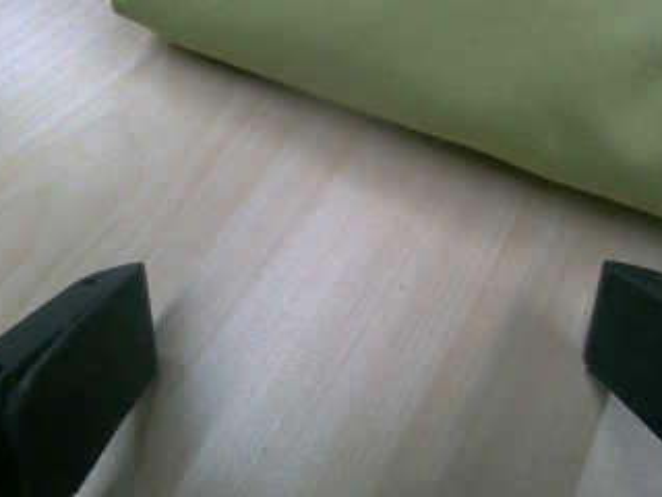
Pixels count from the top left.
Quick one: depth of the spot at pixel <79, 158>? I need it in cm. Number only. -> 12.3
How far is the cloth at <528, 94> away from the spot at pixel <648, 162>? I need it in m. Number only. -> 0.028
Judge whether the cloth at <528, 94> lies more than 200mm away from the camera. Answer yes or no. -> no
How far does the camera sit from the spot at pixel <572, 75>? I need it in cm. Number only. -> 9.1
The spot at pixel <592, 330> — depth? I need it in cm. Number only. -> 8.3
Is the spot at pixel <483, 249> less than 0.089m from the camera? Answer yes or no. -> no
